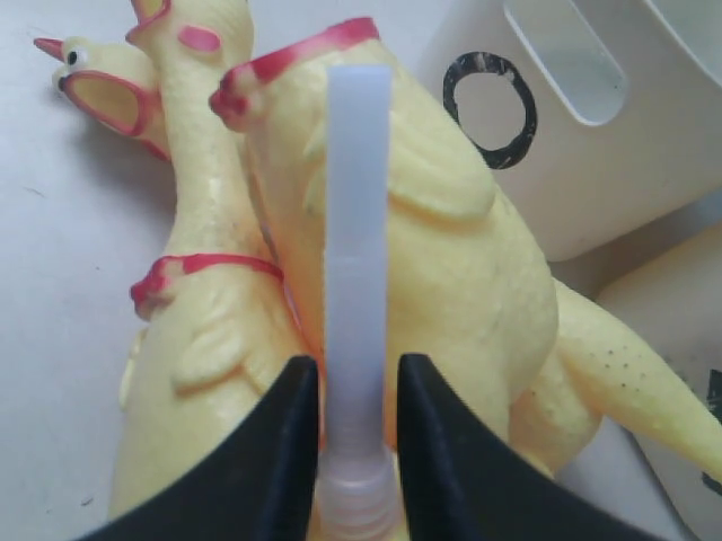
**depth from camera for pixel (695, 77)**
about 19.8 centimeters

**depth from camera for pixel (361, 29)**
about 14.2 centimeters

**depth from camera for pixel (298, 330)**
about 17.1 centimeters

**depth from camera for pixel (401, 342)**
about 13.7 centimeters

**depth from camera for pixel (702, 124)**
about 20.7 centimeters

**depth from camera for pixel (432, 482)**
about 7.9 centimeters

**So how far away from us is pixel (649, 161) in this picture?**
about 23.2 centimeters

